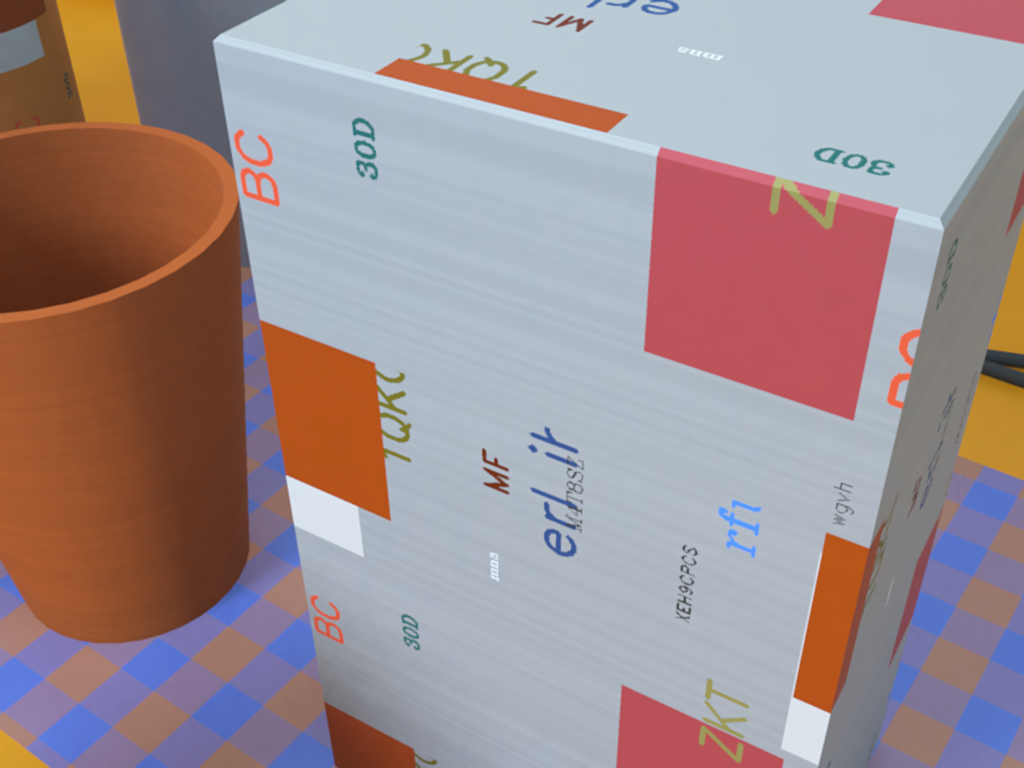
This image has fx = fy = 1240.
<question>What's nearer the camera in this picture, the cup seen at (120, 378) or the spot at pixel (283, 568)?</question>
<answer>The cup seen at (120, 378)</answer>
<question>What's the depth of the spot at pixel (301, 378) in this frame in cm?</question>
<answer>About 19.2 cm</answer>
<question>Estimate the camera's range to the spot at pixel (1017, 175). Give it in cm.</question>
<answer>About 16.1 cm</answer>
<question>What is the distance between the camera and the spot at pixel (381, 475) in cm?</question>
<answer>About 19.5 cm</answer>
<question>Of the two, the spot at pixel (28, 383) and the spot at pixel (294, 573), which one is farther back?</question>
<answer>The spot at pixel (294, 573)</answer>
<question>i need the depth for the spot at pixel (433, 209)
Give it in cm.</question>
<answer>About 15.8 cm</answer>
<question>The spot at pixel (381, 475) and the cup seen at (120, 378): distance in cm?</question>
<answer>About 6.9 cm</answer>
